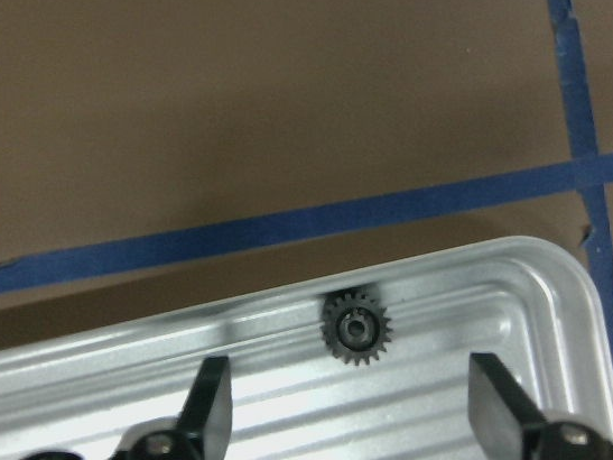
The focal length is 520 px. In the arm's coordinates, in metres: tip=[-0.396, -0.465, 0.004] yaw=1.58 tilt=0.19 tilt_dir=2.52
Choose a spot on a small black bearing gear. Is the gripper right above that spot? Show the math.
Small black bearing gear: pixel (355, 328)
Where the gripper would land: (344, 372)
Gap right in the picture: about 0.002 m
Gap up in the picture: about 0.016 m
Picture right, in the arm's axes = (cos(yaw), sin(yaw)) = (cos(1.58), sin(1.58)) = (-0.009, 1.000)
Picture up, in the arm's axes = (-sin(yaw), cos(yaw)) = (-1.000, -0.009)
Move = gap right * picture right + gap up * picture up = 0.002 * (-0.009, 1.000) + 0.016 * (-1.000, -0.009) = (-0.016, 0.002) m
Target = tip + move = (-0.396, -0.465) + (-0.016, 0.002) = (-0.412, -0.463) m
Length of the move = sqrt((-0.016)^2 + 0.002^2) = 0.016 m
Lined up (within 0.02 m)? 0.016 < 0.02, so yes
